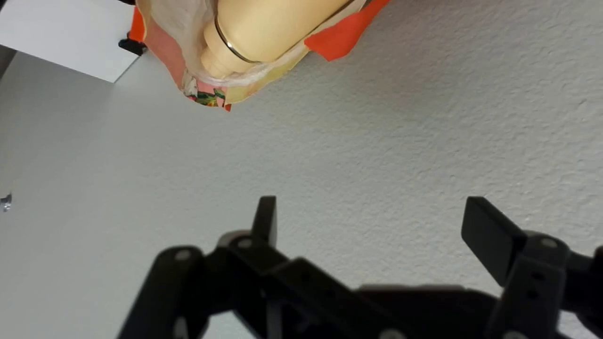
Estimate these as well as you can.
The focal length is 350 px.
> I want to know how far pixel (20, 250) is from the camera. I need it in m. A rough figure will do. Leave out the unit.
1.02
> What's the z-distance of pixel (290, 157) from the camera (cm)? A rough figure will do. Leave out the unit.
42
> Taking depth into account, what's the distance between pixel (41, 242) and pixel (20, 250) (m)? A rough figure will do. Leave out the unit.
0.17
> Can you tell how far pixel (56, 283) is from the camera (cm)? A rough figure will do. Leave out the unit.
80
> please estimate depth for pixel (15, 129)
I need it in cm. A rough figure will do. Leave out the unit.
138
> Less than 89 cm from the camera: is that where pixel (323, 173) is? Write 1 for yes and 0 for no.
1
